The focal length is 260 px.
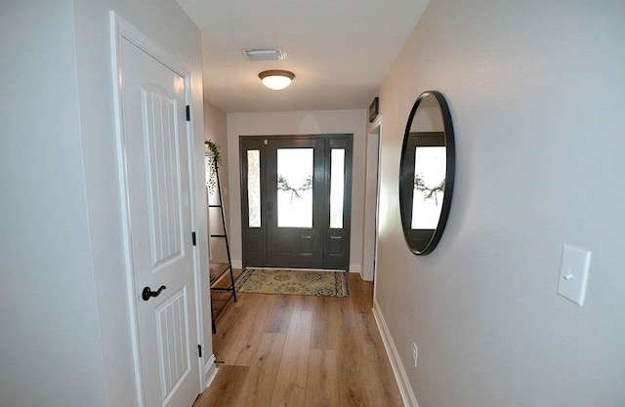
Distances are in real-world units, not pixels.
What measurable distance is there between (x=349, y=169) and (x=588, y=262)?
11.3 feet

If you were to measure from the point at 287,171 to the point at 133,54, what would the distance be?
2.91 meters

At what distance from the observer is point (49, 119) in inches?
35.4

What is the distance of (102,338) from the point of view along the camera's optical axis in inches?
39.1

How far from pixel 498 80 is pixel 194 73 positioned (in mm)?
1692

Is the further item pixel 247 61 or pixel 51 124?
pixel 247 61

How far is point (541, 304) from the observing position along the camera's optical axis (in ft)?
2.22

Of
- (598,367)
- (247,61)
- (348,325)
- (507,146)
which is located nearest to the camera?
(598,367)

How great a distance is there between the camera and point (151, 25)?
128 cm

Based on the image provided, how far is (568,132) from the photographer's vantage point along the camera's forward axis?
23.7 inches

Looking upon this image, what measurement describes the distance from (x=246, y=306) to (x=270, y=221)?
4.88ft

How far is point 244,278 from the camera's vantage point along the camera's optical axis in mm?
3850

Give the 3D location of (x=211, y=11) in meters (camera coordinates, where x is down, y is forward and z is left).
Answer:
(-1.17, 1.57, 0.62)

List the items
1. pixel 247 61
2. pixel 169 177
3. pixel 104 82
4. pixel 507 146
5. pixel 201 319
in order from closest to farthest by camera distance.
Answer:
pixel 507 146
pixel 104 82
pixel 169 177
pixel 201 319
pixel 247 61

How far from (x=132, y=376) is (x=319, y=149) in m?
3.34

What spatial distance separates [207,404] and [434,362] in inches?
57.8

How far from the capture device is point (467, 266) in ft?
3.46

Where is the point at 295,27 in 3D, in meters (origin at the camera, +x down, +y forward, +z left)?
(-1.19, 1.73, 0.12)

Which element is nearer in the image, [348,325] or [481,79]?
[481,79]

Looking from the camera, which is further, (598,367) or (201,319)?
(201,319)

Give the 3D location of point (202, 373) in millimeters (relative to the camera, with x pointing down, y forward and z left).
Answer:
(1192, 1803, 770)

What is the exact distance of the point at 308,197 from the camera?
13.3 ft

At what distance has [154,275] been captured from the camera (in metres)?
1.31
